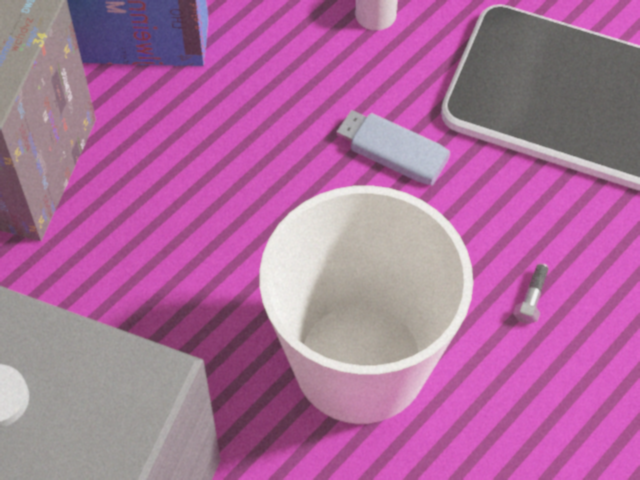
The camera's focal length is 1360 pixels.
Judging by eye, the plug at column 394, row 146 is 62.1 cm from the camera.
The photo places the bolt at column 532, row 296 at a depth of 58.4 cm.
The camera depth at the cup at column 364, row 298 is 58.2 cm.
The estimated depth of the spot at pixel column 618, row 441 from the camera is 56.0 cm.
